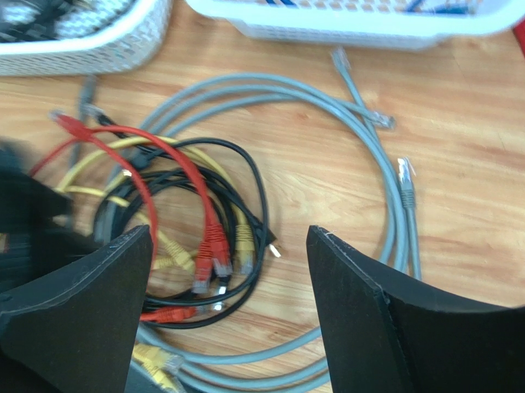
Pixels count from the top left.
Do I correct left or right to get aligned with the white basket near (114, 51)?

Looks like left.

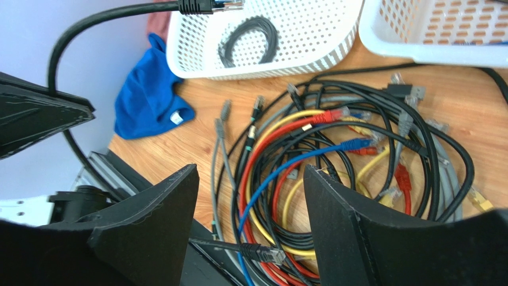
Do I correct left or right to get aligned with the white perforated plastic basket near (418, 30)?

Looks like right.

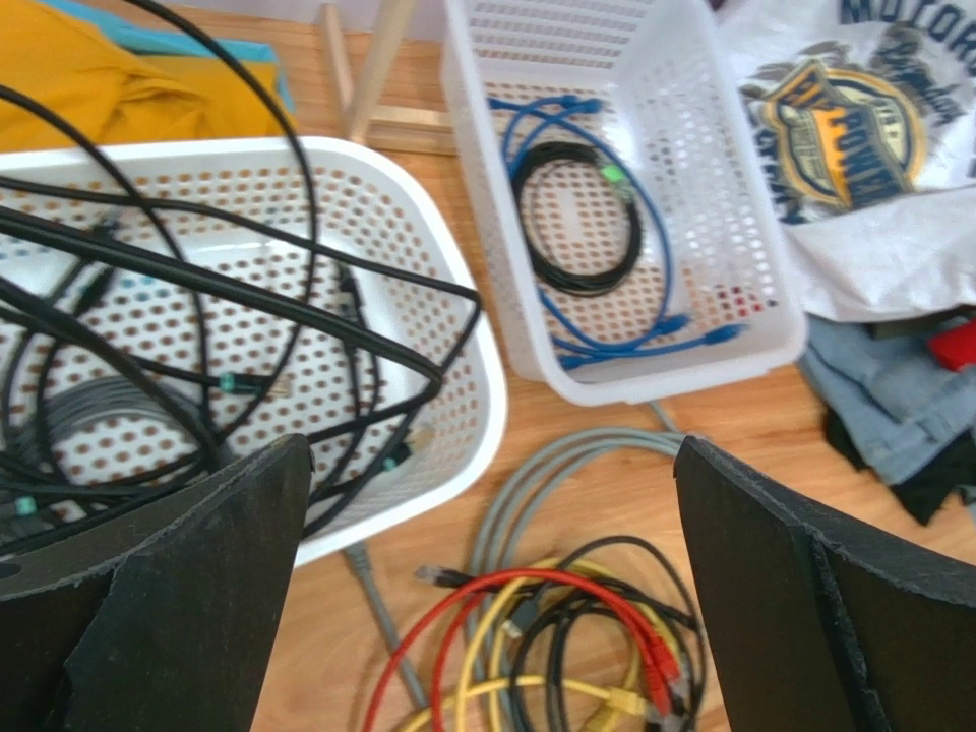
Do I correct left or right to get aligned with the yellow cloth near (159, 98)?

Looks like left.

